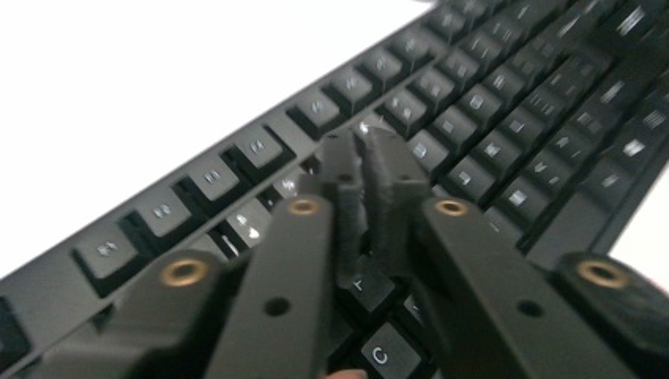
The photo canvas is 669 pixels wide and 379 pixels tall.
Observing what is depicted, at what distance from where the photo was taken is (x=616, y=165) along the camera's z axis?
5.46 inches

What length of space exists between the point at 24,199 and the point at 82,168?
21 mm

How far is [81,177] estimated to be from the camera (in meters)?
0.13

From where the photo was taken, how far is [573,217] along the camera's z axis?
126mm

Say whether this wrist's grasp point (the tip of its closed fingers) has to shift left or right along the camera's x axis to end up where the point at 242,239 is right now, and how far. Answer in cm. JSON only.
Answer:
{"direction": "left", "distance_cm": 3.4}

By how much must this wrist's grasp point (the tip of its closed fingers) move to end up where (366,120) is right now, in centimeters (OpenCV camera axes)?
(0.8, -2.2, 2.6)

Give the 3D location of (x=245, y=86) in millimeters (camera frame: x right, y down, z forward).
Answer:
(-42, -49, 163)

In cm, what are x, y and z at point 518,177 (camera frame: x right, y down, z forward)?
(7.0, -0.5, 13.0)

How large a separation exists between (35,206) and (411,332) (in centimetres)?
14.1

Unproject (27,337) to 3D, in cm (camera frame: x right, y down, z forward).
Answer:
(-8.3, 4.0, 9.2)

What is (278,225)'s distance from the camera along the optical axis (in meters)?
0.07

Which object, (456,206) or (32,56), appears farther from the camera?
(32,56)

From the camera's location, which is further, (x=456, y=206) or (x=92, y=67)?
(x=92, y=67)

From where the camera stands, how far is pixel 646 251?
14.3 centimetres

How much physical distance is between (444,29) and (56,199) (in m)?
0.18

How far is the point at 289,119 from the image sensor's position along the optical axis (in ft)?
0.44

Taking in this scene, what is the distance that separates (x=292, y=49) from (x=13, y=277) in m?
0.14

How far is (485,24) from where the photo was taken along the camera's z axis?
170 mm

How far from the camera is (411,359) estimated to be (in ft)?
0.32

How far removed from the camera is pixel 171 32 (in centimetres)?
17.5

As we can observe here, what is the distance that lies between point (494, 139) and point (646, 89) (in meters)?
0.10

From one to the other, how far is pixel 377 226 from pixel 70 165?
0.13m

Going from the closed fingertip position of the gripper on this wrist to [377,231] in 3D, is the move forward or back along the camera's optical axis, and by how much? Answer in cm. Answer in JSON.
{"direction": "back", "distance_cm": 2.0}

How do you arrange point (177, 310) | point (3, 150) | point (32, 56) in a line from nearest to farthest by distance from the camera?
point (177, 310) < point (3, 150) < point (32, 56)

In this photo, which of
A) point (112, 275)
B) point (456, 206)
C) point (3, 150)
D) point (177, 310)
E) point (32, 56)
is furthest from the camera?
point (32, 56)

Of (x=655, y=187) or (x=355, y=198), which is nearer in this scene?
(x=355, y=198)

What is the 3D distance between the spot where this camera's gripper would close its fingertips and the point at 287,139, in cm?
3.4
